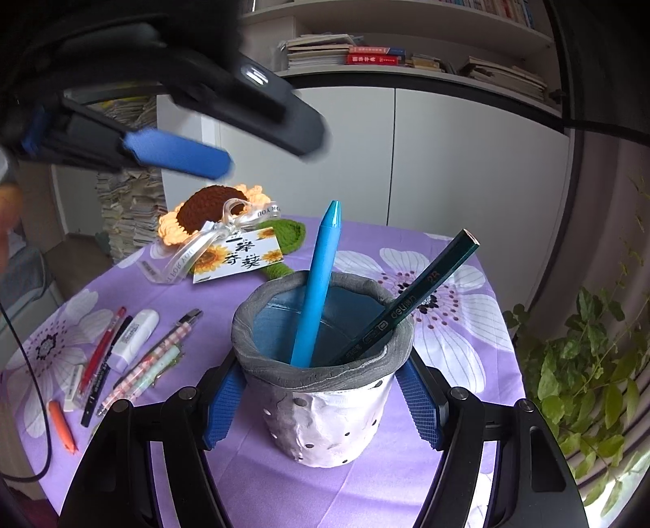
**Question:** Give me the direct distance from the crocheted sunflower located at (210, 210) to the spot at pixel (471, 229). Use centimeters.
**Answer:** 62.4 cm

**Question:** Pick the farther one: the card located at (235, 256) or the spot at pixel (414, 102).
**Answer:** the spot at pixel (414, 102)

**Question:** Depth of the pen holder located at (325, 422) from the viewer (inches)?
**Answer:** 3.3 in

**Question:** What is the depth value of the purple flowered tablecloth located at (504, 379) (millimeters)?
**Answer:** 163 mm

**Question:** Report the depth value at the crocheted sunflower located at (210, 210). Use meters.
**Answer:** 0.357 m

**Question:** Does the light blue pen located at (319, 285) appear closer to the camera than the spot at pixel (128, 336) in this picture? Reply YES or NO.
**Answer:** YES

